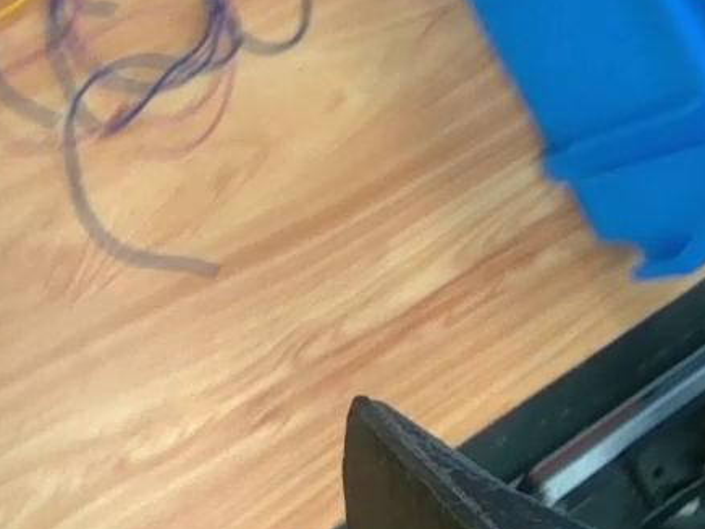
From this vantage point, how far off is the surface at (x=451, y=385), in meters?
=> 0.516 m
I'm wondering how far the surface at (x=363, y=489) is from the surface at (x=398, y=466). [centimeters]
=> 1.8 cm
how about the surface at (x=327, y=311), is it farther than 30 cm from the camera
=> yes
